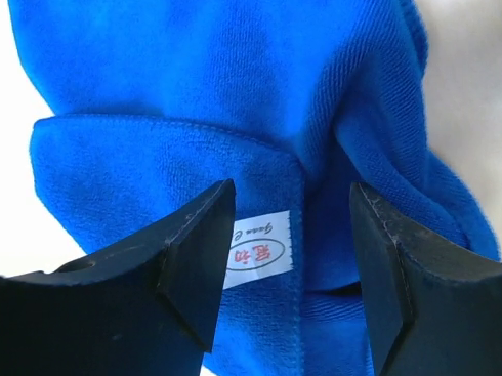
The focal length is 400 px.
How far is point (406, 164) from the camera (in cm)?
13.5
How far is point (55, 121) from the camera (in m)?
0.181
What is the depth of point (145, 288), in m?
0.080
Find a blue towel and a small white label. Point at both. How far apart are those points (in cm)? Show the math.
Blue towel: pixel (181, 16), depth ≈ 15.7 cm
Small white label: pixel (258, 254), depth ≈ 14.5 cm
Gap in the image plane ≈ 9.6 cm
Depth gap = 15.7 − 14.5 = 1.2 cm
Distance = √(gap in the image plane² + depth gap²) = √(9.6² + 1.2²) = 9.7 cm
